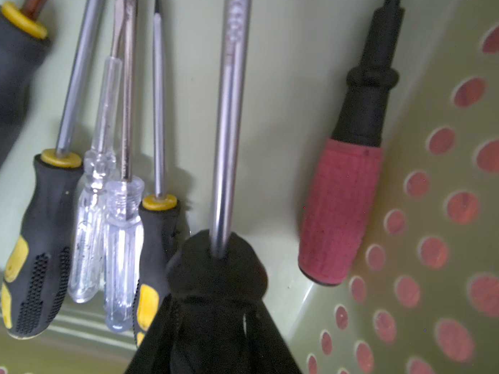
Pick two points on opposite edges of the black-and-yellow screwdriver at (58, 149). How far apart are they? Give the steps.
True size ≈ 13.3 cm
Edge pixels: (25, 338), (83, 15)
Apparent size = √((83 − 25)² + (338 − 15)²) = 328 px
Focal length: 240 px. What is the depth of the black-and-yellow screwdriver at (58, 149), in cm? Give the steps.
Depth = focal length × true size ÷ apparent size = 240 × 13.3 ÷ 328 = 9.7 cm
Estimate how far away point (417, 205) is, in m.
0.08
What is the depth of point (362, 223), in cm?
9.3
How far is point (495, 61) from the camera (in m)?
0.07
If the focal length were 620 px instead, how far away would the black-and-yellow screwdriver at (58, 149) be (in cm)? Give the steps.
Depth = focal length × true size ÷ apparent size = 620 × 13.3 ÷ 328 = 25.1 cm
